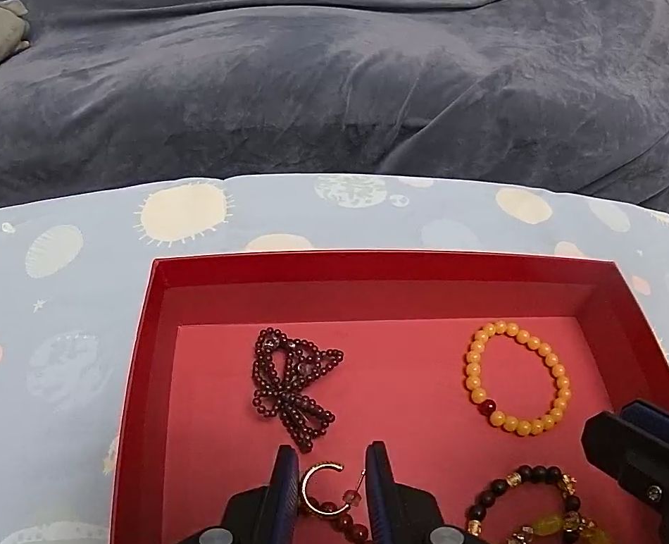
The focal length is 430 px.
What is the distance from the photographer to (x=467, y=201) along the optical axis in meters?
0.32

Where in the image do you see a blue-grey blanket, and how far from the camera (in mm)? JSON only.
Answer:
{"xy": [300, 48], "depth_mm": 667}

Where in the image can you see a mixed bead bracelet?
(546,520)

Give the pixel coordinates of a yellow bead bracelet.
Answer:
[517, 375]

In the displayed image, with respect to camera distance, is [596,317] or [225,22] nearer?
[596,317]

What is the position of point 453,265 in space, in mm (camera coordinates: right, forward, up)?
(57, 205, 4)

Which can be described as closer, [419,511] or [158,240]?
[419,511]

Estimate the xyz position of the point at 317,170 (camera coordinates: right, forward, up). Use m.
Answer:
(-0.028, 0.743, 0.177)

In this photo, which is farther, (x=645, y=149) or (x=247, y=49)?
(x=645, y=149)

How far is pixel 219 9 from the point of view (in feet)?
2.80

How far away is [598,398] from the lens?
0.665ft

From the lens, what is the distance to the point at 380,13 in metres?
0.86

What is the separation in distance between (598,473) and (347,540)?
133mm

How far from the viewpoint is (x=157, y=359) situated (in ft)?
0.57

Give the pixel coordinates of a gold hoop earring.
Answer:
(319, 484)

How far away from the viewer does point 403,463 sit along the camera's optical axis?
0.575ft

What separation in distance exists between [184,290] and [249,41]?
63.5 cm

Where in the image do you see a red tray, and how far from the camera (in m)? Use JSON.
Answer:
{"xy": [385, 270], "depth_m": 0.204}

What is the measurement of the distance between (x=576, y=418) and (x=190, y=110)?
0.65 metres

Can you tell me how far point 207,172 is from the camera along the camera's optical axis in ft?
2.30

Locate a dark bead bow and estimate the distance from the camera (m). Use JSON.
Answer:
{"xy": [291, 383], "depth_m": 0.191}

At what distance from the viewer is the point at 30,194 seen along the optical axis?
25.26 inches

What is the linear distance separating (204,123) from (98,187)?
0.728ft
